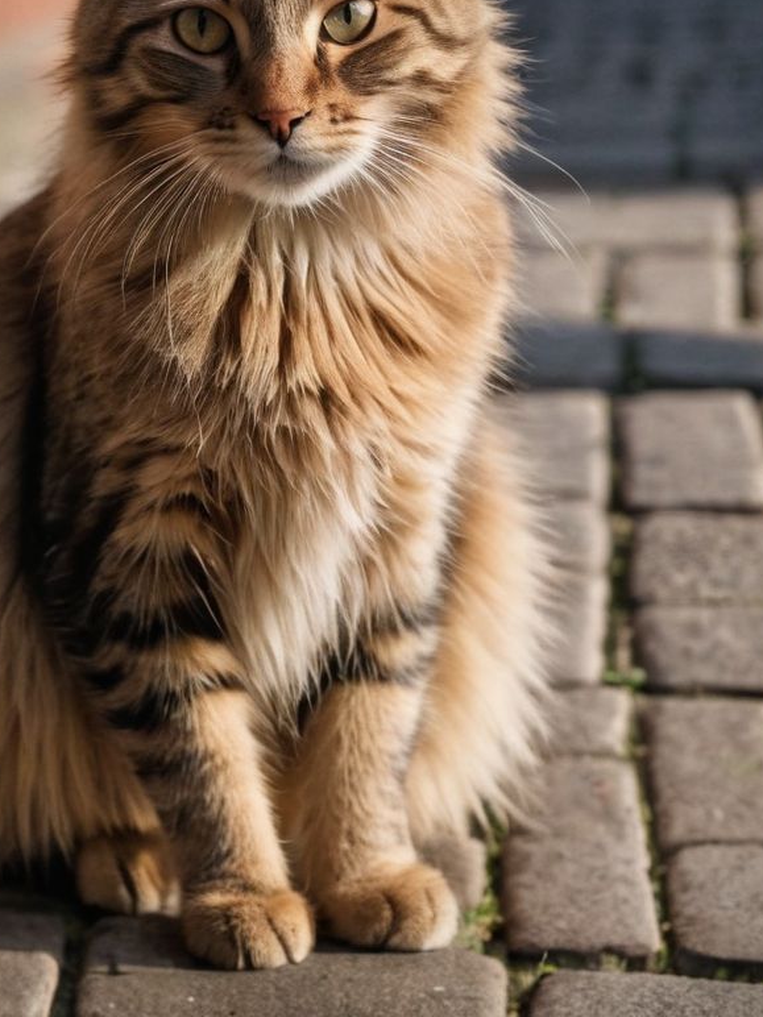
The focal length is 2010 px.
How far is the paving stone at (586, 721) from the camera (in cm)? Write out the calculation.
Edges: (549, 723), (631, 722)
Physical size ≈ 12.2 cm
Size in pixels = sqrt((631 - 549)^2 + (723 - 722)^2) = 82 px
Depth = focal length * physical size / size in pixels = 2010 * 12.2 / 82 = 299.0 cm
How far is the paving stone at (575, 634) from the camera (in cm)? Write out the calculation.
Edges: (581, 572), (574, 686)
Physical size ≈ 18.4 cm
Size in pixels = sqrt((581 - 574)^2 + (686 - 572)^2) = 114 px
Depth = focal length * physical size / size in pixels = 2010 * 18.4 / 114 = 324.4 cm
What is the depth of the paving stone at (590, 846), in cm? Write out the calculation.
Edges: (585, 757), (585, 957)
Physical size ≈ 26.5 cm
Size in pixels = 957 - 757 = 200 px
Depth = focal length * physical size / size in pixels = 2010 * 26.5 / 200 = 266.3 cm
